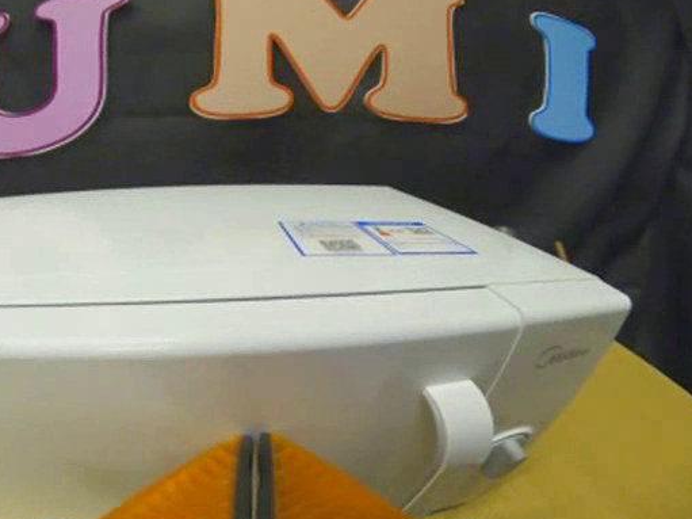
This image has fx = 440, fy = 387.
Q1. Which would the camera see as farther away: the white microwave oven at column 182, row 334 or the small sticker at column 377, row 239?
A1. small sticker

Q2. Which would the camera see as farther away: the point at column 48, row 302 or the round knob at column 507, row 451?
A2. round knob at column 507, row 451

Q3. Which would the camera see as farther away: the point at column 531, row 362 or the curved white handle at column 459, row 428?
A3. point at column 531, row 362

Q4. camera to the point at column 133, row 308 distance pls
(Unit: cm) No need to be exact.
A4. 12

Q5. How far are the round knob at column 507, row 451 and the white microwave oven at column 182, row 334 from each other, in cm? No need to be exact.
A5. 17

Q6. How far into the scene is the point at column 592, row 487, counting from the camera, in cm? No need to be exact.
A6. 30

